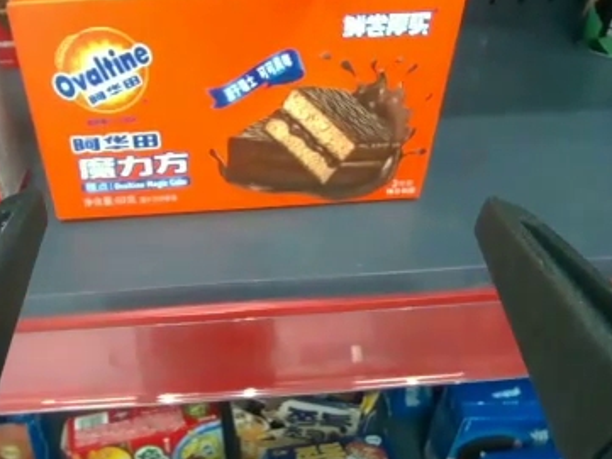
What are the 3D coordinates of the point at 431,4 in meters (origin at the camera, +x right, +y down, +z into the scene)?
(0.043, -0.080, 0.211)

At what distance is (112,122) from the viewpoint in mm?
209

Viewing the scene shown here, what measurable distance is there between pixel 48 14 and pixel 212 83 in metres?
0.062

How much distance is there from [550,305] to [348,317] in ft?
0.376

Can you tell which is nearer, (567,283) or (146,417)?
(567,283)

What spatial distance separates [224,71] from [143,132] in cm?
3.9

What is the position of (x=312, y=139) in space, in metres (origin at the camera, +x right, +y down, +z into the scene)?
(0.002, -0.036, 0.233)

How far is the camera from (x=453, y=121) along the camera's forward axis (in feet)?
1.115

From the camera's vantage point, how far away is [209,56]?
0.203 meters

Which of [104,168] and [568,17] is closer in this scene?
[104,168]

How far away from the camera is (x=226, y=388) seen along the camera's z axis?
0.215 metres

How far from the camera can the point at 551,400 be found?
10.5cm

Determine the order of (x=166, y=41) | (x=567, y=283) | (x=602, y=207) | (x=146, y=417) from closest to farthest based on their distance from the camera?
(x=567, y=283), (x=166, y=41), (x=602, y=207), (x=146, y=417)

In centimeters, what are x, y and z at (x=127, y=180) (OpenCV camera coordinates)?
(-7.4, -2.1, 22.6)

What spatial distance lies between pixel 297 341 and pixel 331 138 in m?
0.083

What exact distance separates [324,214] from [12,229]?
0.531ft

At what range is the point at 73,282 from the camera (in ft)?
0.679

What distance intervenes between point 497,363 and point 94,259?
6.61 inches

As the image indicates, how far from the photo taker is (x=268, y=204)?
0.248 m

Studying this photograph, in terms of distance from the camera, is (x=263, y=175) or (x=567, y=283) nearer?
(x=567, y=283)

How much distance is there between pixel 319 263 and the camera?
0.749ft

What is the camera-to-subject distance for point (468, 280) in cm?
23.4

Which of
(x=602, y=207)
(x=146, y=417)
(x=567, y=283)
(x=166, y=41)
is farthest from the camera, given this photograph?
(x=146, y=417)
